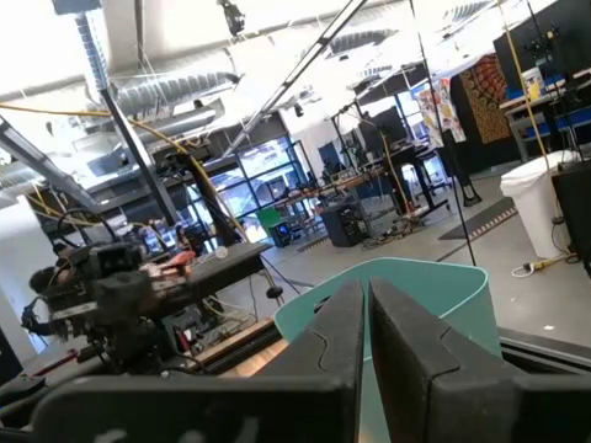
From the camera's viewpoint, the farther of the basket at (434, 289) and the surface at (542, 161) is the surface at (542, 161).
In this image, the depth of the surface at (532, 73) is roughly 221 cm.
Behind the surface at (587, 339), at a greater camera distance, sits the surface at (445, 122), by 297 cm.
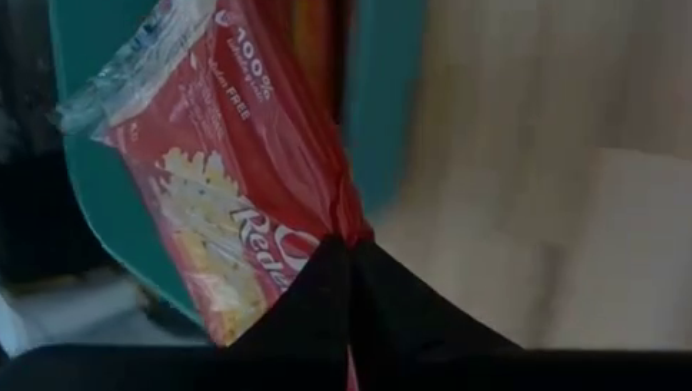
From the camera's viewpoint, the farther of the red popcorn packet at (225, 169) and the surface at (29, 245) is the surface at (29, 245).
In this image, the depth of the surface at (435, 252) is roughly 27 cm.
